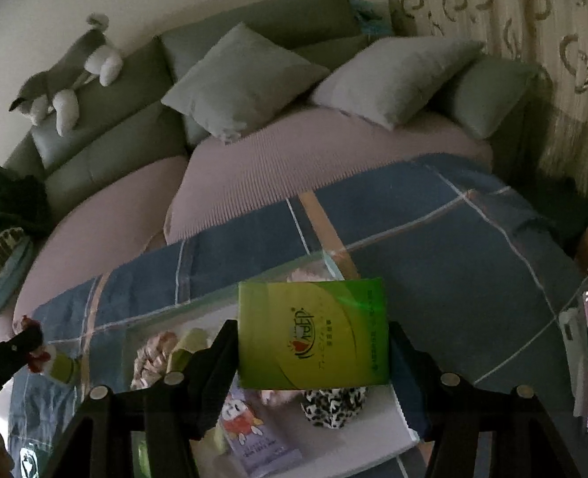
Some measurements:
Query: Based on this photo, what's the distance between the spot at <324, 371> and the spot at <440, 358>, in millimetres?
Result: around 182 millimetres
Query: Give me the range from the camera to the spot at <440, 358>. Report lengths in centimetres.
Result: around 21.1 centimetres
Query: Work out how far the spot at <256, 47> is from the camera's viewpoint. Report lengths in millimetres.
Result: around 688 millimetres
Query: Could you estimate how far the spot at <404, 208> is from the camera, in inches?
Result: around 14.1 inches
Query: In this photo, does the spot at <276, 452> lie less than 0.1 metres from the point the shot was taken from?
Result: no
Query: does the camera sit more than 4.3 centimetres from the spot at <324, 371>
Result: yes
